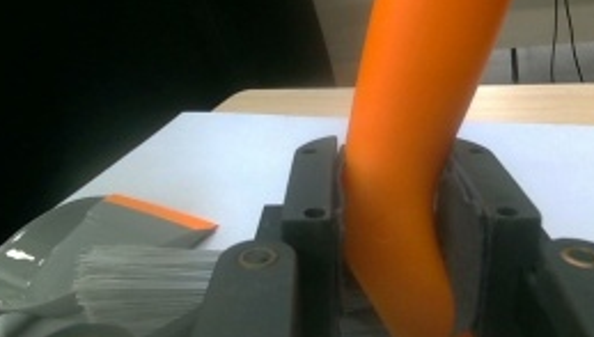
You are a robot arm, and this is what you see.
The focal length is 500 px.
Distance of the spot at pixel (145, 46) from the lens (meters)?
1.43 m
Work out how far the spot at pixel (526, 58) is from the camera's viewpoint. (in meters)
1.46 m
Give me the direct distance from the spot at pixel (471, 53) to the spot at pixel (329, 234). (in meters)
0.04 m
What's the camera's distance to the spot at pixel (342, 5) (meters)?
1.59 m
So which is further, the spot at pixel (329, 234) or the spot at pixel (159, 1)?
the spot at pixel (159, 1)
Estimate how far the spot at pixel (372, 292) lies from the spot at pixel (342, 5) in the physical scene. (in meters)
1.60 m
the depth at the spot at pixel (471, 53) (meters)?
0.08 m
